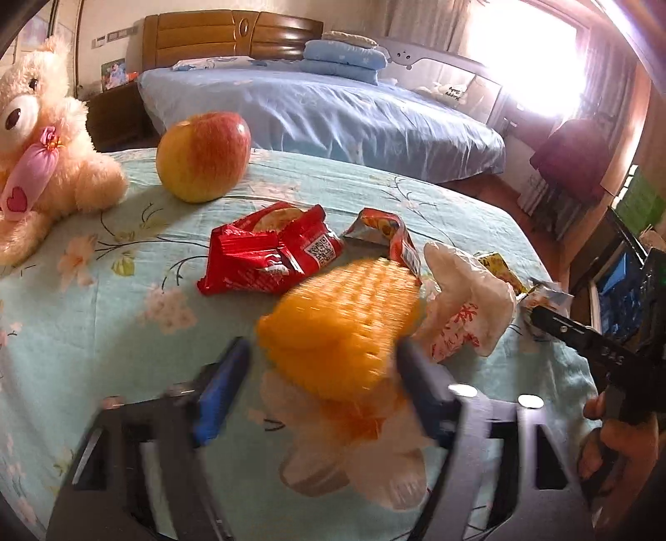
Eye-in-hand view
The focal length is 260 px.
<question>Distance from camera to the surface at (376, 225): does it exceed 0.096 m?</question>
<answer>yes</answer>
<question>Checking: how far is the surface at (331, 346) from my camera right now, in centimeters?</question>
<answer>9.4 cm</answer>
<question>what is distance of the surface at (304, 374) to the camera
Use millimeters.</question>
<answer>103 mm</answer>
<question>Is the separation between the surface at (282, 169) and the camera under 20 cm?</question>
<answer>no</answer>
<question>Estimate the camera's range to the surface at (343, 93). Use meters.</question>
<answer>0.442 m</answer>
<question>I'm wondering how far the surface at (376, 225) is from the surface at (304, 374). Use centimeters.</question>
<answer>10.1 cm</answer>
